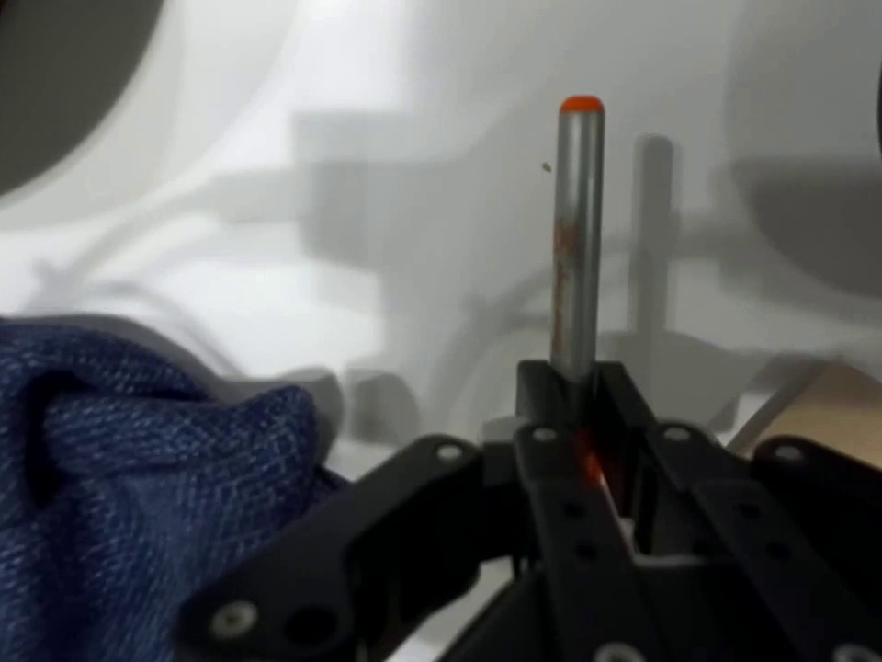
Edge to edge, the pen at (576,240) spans 1.1 cm.
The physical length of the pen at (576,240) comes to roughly 6.4 cm.
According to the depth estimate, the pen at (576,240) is 15.3 cm from the camera.
